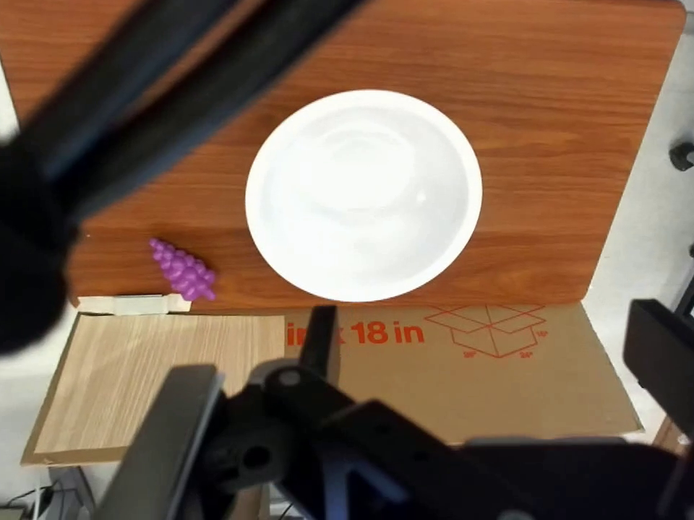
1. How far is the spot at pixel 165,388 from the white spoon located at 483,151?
This image doesn't seem to have a white spoon in it.
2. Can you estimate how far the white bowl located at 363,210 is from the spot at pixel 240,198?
The distance of the spot at pixel 240,198 from the white bowl located at 363,210 is about 12.2 centimetres.
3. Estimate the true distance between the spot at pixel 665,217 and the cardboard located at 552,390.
The actual distance between the spot at pixel 665,217 and the cardboard located at 552,390 is close to 110.5 centimetres.
